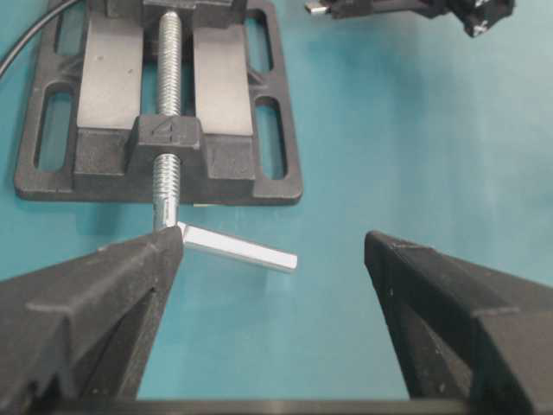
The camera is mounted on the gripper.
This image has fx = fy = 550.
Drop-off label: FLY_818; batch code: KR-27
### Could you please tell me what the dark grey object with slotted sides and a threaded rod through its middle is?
It is a bench-style vise with a slotted base.

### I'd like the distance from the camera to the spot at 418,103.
40.7 cm.

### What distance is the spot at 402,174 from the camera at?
36.3 cm.

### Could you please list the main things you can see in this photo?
Vise, black cable, gripper fingers, dark object, blue-green surface

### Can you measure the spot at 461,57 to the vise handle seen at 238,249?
28.7 cm.

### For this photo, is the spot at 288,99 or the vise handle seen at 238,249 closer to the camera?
The vise handle seen at 238,249.

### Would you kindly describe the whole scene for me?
A dark grey vise with a threaded screw and a silver bar handle sits on a blue-green surface. Two black gripper fingers reach in from the bottom of the view. A black cable is at the upper left, and part of another dark object with metal parts shows at the upper right.

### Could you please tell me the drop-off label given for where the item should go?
FLY_818

